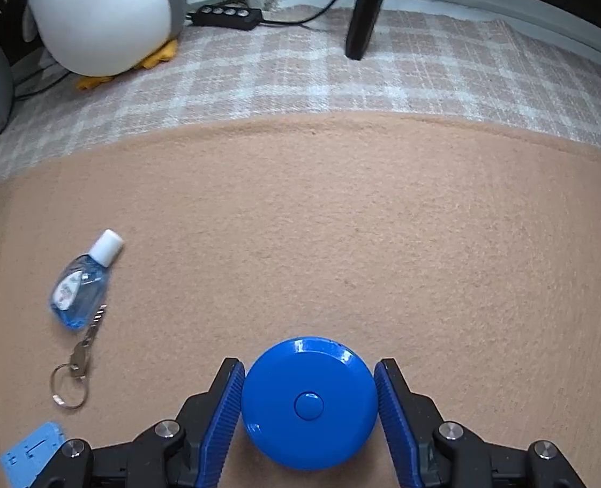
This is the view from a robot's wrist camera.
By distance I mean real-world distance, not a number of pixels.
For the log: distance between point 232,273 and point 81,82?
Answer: 25.4 cm
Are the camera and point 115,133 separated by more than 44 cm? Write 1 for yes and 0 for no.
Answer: 0
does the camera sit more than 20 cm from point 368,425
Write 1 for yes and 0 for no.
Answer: 0
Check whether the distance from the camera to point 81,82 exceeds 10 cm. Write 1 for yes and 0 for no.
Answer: 1
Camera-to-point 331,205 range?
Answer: 16.0 cm
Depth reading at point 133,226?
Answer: 16.9 cm
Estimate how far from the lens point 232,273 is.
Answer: 15.2 cm
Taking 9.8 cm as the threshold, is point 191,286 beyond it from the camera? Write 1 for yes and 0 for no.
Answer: 1
